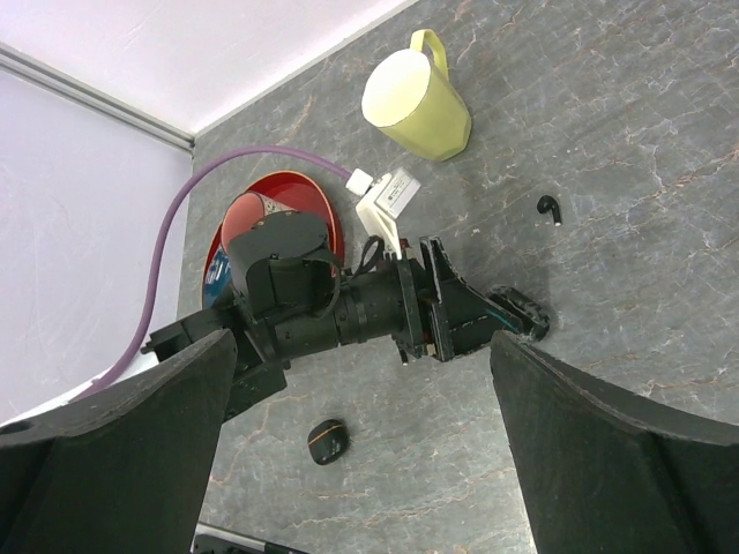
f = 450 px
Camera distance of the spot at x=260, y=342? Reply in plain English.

Its depth is about 323mm.

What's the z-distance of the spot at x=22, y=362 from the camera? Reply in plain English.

Around 703mm.

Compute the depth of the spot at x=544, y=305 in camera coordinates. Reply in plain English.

Estimated at 421mm.

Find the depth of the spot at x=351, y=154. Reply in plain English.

I'd estimate 629mm.

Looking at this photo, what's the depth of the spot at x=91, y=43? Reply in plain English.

The spot at x=91, y=43 sits about 733mm away.

